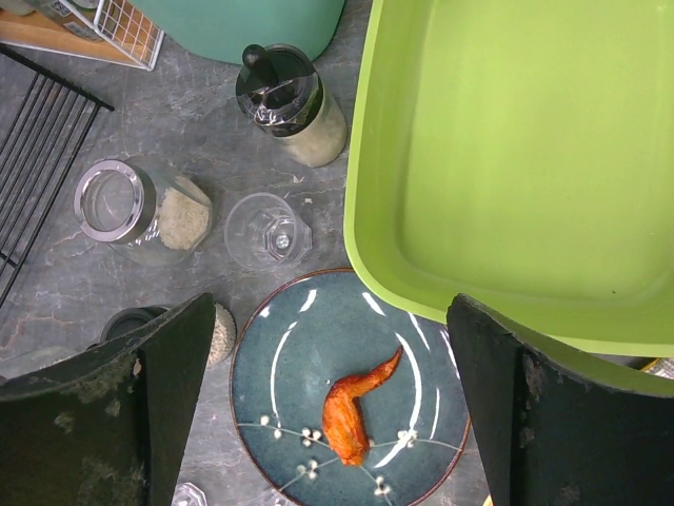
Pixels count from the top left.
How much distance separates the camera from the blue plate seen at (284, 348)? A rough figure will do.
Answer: ~38 centimeters
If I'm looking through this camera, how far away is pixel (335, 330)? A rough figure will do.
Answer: ~38 centimeters
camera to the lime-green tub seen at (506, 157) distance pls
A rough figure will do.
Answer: ~36 centimeters
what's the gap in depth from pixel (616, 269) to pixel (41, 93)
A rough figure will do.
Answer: ~16 centimeters
